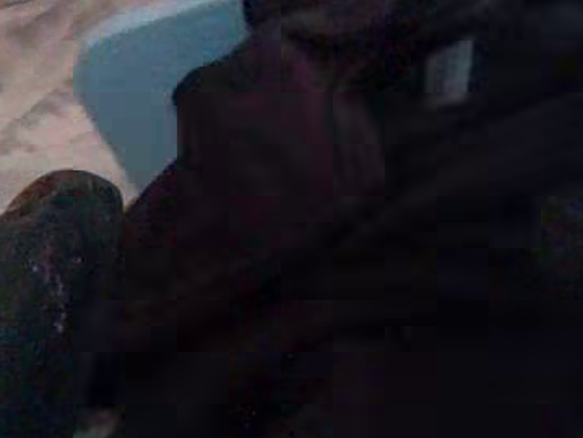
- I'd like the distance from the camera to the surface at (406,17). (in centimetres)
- Roughly 25.6 centimetres.
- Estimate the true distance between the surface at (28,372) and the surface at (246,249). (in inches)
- Roughly 5.9 inches.
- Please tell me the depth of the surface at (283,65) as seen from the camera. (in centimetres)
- Roughly 23.4 centimetres.
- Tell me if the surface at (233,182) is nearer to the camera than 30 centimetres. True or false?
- True.
